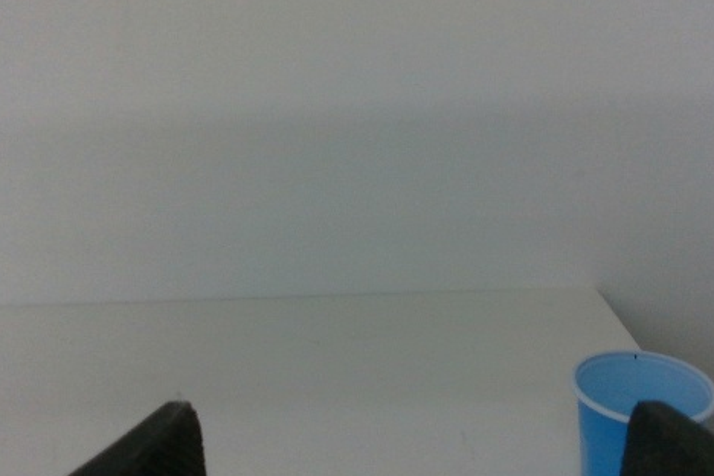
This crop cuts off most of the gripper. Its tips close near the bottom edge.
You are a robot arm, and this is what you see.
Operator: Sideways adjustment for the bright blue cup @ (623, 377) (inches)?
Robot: 5.1 in to the right.
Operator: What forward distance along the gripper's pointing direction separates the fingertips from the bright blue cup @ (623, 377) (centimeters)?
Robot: 24.2 cm along the approach axis.
